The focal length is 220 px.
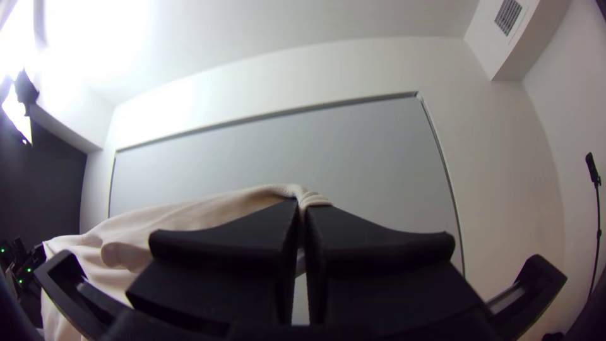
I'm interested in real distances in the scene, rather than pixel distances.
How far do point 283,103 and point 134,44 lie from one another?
0.98 metres

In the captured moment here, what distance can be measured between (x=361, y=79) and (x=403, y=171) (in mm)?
476

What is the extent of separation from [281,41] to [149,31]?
2.504ft

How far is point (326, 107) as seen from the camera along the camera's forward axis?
0.96 meters

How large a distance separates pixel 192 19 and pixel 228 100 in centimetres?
48.4

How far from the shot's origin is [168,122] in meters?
1.02

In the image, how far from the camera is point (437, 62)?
1.00 metres

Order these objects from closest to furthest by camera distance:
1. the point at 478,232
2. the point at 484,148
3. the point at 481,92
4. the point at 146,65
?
the point at 478,232
the point at 484,148
the point at 481,92
the point at 146,65

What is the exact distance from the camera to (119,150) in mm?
1006

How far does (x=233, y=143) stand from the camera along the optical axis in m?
0.94

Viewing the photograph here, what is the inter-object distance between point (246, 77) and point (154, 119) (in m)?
0.61

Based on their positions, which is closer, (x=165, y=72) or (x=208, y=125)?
(x=208, y=125)

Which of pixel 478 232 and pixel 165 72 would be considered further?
pixel 165 72

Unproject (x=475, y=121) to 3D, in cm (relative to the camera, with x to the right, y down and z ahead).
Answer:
(88.3, -11.9, 85.1)

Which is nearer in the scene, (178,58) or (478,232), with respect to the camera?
(478,232)

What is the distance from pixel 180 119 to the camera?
1.02 metres

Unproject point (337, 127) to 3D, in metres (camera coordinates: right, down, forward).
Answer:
(0.144, -0.072, 0.917)

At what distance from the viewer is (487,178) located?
743 mm

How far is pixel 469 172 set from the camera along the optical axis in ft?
2.53

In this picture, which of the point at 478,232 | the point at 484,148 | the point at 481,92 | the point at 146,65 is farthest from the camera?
the point at 146,65

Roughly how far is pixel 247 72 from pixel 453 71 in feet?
3.84

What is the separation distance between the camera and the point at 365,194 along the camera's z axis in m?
0.80

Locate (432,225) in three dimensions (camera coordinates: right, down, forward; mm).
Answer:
(516, 324, 713)
